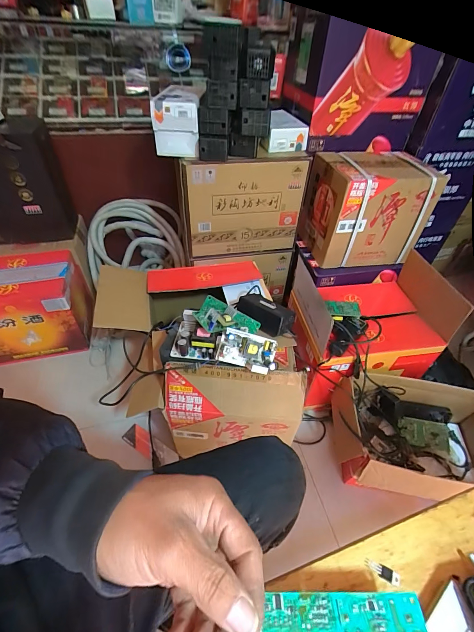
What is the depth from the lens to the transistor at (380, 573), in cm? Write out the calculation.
Opposite edges: (365, 561), (400, 582)
Real span across the view: about 3.8 cm
Span in the image = sqrt((400 - 365)^2 + (582 - 561)^2) = 41 px
Focal length: about 300 px
Distance from the camera = focal length * real span / span in the image = 300 * 3.8 / 41 = 27.8 cm
